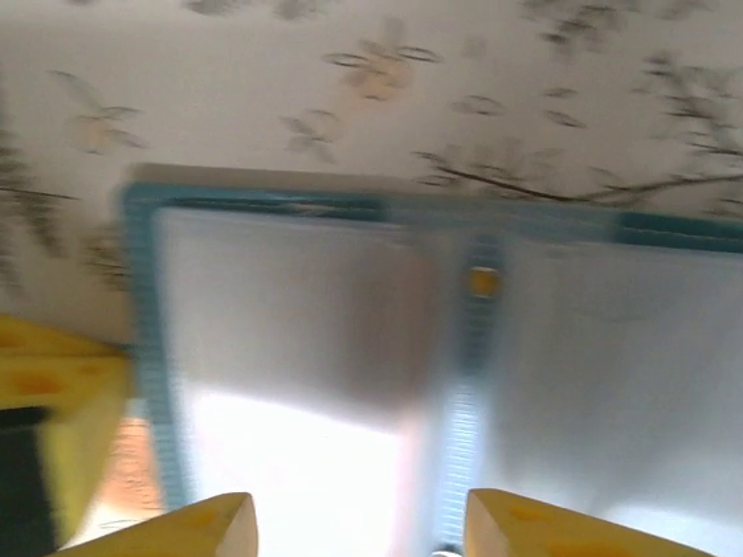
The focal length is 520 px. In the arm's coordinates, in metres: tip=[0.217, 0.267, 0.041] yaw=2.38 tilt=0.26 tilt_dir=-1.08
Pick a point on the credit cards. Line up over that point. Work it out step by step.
Credit cards: at (305, 437)
Where the gripper would land: (387, 437)
Gap right in the image ≈ -0.020 m
Gap up in the image ≈ -0.002 m
Image right, in the arm's axes = (cos(yaw), sin(yaw)) = (cos(2.38), sin(2.38)) = (-0.724, 0.690)
Image up, in the arm's axes = (-sin(yaw), cos(yaw)) = (-0.690, -0.724)
Move = gap right × image right + gap up × image up = -0.020 × (-0.724, 0.690) + (-0.002) × (-0.690, -0.724) = (0.016, -0.012) m
Target = tip + move = (0.217, 0.267) + (0.016, -0.012) = (0.233, 0.255) m
Distance to move = √(0.016² + (-0.012)²) = 0.02000 m
Already lined up (within 0.02 m)? 0.02000 ≥ 0.02, so no
